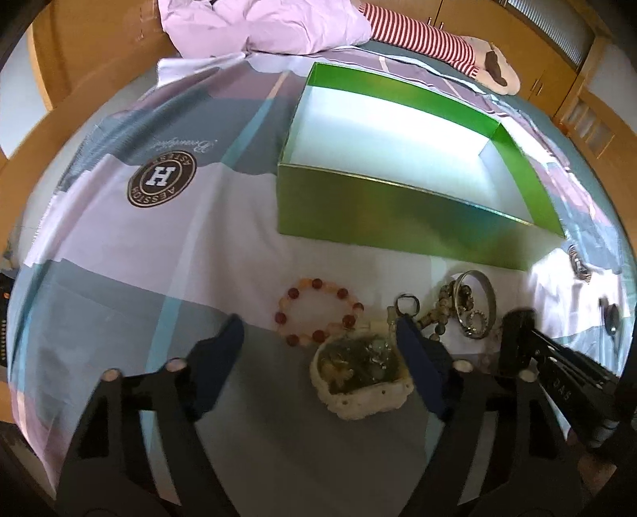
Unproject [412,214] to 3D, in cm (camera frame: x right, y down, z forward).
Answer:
(6.2, -2.6, 15.2)

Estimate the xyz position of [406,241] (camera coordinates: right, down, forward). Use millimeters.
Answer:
(69, -9, 184)

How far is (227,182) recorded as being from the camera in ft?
0.689

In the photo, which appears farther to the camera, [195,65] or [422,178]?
[195,65]

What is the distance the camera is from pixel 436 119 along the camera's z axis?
0.876 feet

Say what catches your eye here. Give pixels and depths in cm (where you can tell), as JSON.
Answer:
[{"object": "silver bangle", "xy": [478, 301]}, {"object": "striped plush toy", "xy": [429, 35]}, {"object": "empty green box", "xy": [398, 215], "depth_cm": 15.6}, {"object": "pink blanket", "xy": [258, 24]}, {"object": "red bead bracelet", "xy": [318, 310]}, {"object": "small dark ring", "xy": [406, 305]}]

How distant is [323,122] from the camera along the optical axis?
0.900ft

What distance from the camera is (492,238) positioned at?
0.535ft

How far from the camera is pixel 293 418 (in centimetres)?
12.8

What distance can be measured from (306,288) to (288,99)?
0.900 ft

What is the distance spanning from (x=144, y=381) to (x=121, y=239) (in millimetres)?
169

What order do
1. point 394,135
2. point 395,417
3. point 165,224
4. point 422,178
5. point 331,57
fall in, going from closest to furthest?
point 395,417
point 165,224
point 422,178
point 394,135
point 331,57

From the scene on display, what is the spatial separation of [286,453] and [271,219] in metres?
0.174

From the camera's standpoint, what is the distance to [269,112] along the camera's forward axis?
27.4 centimetres

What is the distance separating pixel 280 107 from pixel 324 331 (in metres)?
0.283

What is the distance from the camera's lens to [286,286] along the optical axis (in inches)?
6.73

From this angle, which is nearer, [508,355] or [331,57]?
[508,355]

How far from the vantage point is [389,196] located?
14.1 cm
